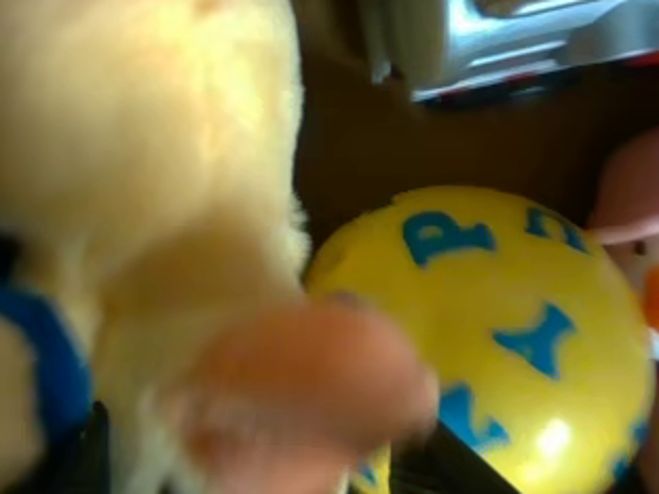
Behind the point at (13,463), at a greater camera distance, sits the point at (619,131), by 10.3 centimetres.
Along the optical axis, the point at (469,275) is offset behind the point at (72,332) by 3.0 centimetres.
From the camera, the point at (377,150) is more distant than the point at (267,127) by 6.8 centimetres.
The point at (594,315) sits 11.2 centimetres from the camera.
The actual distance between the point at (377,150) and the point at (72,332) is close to 9.6 centimetres.
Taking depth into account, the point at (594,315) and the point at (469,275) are 2.0 centimetres apart.
